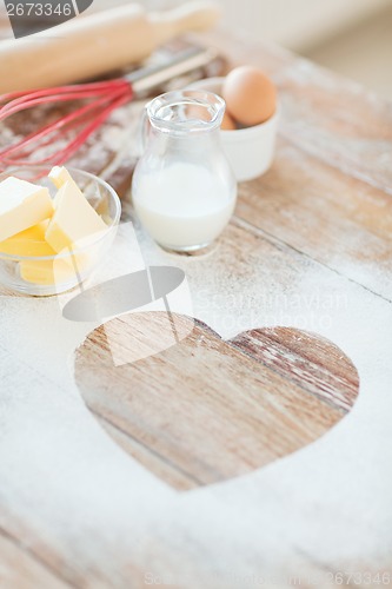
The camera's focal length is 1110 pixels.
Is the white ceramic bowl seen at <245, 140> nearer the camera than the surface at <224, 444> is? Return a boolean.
false
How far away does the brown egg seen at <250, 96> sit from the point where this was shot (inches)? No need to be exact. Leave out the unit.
33
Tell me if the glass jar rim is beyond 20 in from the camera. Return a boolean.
true
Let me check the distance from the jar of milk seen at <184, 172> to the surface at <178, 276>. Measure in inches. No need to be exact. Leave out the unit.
3
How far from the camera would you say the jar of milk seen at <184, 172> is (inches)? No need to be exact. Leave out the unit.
30
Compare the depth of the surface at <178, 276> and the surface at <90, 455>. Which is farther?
surface at <178, 276>
